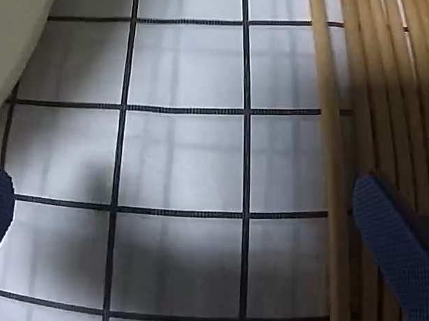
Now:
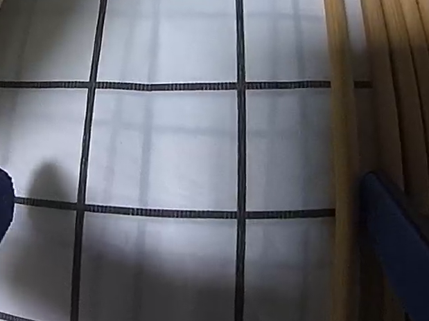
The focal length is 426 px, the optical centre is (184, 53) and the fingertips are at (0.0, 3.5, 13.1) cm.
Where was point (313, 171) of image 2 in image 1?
[304, 181]
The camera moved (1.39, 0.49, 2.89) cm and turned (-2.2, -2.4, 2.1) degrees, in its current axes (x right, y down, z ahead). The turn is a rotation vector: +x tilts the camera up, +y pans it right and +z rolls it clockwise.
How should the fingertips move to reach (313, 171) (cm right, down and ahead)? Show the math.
Match in image 1: (304, 181)
Lens distortion: too large to triangulate
Depth ≈ 11.8 cm
Right of the camera ≈ 3.8 cm
Down from the camera ≈ 3.5 cm
Offset = (right, down, depth) − fingertips = (3.8, 3.5, 11.8) − (0.0, 3.5, 13.1) = (3.8, 0.0, -1.3) cm
Between the fingers? maybe
